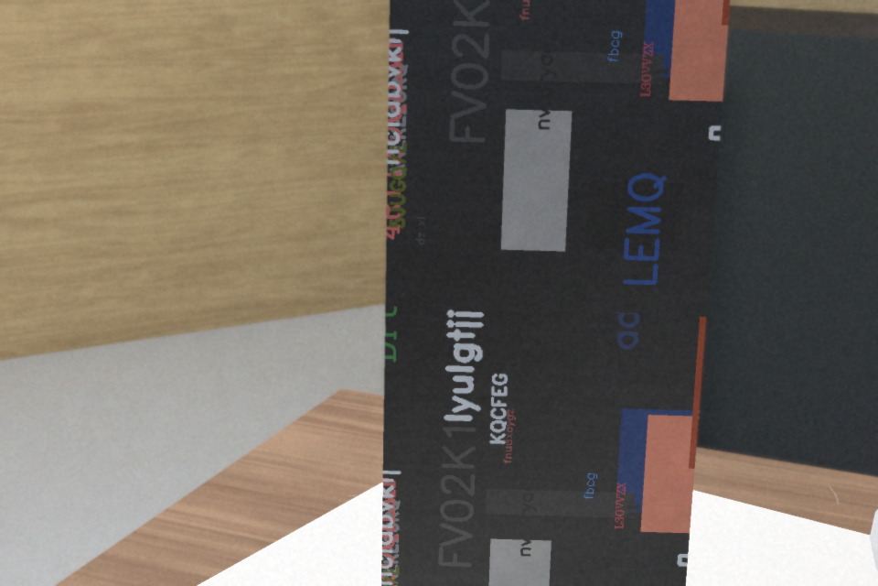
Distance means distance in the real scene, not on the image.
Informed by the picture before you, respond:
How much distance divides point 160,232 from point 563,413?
9.091 feet

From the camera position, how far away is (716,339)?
2.39 metres

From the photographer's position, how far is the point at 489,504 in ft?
1.09

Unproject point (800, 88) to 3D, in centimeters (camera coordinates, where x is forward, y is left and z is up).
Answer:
(224.0, -54.2, 30.6)

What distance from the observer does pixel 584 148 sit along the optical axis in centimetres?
31.1

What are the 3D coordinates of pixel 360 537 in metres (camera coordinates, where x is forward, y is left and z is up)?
(0.466, 0.024, -0.076)

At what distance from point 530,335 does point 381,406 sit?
0.867 ft

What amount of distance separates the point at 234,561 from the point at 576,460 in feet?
0.51

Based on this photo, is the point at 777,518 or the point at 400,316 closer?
the point at 400,316

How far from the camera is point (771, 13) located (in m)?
2.55

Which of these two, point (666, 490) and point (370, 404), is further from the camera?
point (370, 404)

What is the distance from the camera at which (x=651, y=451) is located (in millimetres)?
329

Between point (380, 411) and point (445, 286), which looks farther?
point (380, 411)

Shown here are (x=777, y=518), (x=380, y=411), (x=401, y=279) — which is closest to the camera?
(x=401, y=279)

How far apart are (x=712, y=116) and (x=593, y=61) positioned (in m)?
0.03

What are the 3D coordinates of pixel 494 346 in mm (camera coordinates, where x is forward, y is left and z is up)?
(324, -12, -12)

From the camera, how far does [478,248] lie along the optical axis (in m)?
0.32

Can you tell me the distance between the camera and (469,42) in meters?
0.31

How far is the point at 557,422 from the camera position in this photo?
0.33 m

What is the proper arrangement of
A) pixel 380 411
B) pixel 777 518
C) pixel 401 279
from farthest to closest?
1. pixel 380 411
2. pixel 777 518
3. pixel 401 279

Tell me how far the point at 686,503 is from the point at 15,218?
268.5cm

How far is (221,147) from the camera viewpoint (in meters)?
3.06

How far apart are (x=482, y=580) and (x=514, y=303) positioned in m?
0.07
